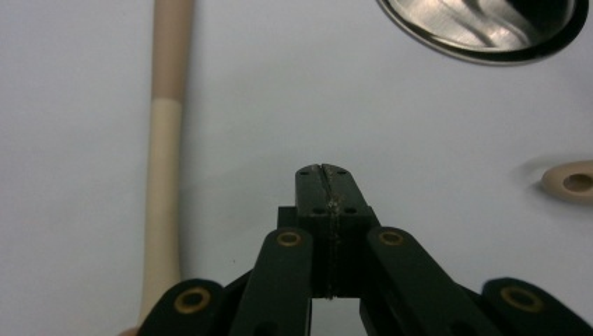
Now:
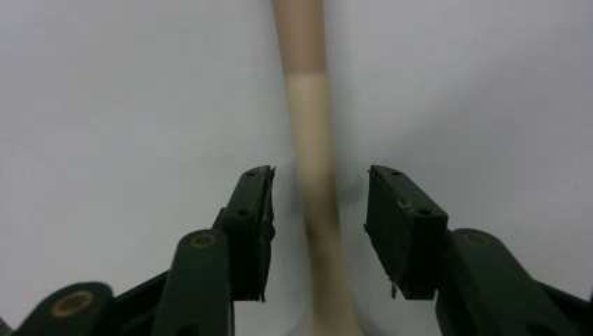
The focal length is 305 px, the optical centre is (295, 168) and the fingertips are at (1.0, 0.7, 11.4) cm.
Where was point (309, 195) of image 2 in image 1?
[153, 215]
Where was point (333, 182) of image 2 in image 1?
[182, 196]
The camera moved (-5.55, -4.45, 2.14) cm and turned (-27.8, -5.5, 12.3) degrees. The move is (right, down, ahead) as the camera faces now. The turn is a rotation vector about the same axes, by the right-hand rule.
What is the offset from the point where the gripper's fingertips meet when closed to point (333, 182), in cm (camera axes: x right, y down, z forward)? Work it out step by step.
Match in image 1: (182, 196)
Lens distortion: small
Corrected for the turn = (182, 196) rotated by (27.8, 5.5, -12.3) degrees = (201, 66)
Disparity in x = 201 - 333 = -132 px
Pixels from centre = 201 - 295 = -94 px
Depth = (focal length · move right - pixels from centre · move ahead) / disparity = (305 · (-5.55) - (-94) · 2.14) / (-132) = (-1692.75 - (-201.16)) / (-132) = -1491.59 / (-132) = 11.3 cm
Right of the camera = (x - centre x) · depth / focal length = (333 - 295) · 11.3 / 305 = 1.4 cm
Down from the camera = (y - centre y) · depth / focal length = (182 - 168) · 11.3 / 305 = 0.5 cm
Offset = (right, down, depth) - fingertips = (1.4, 0.5, 11.3) - (1.0, 0.7, 11.4) = (0.4, -0.2, -0.1) cm
Between the fingers? yes
